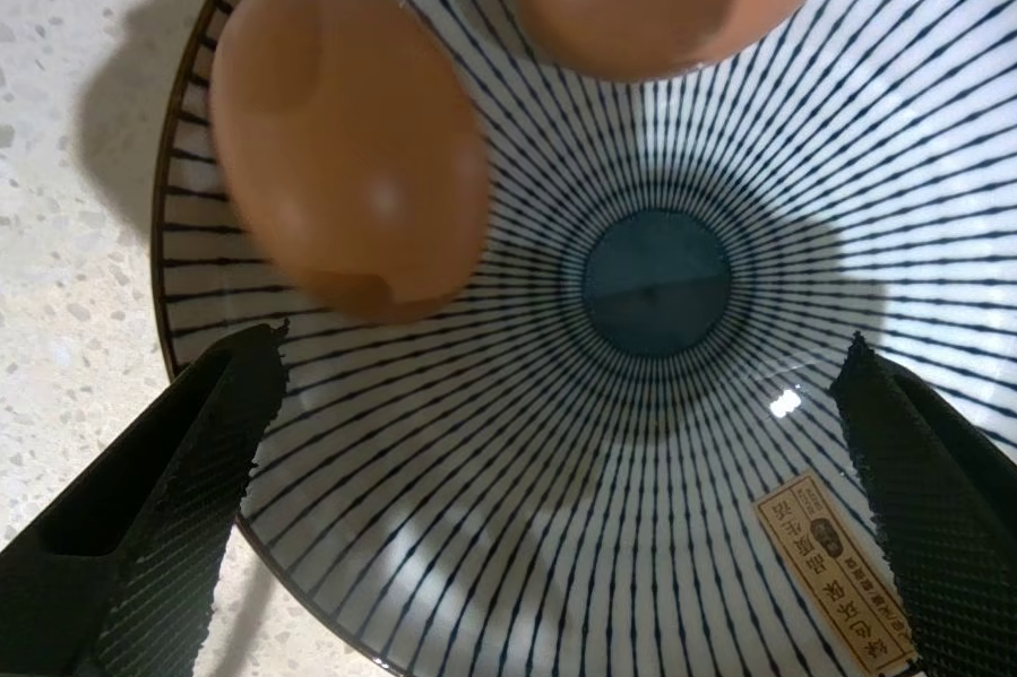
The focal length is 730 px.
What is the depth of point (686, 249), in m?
0.152
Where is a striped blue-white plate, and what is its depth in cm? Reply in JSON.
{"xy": [912, 180], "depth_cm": 14.1}
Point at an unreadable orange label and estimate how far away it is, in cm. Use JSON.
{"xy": [801, 521], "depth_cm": 15.5}
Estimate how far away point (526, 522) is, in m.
0.161
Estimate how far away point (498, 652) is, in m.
0.151
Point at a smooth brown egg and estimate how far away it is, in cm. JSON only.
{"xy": [626, 33], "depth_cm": 11.1}
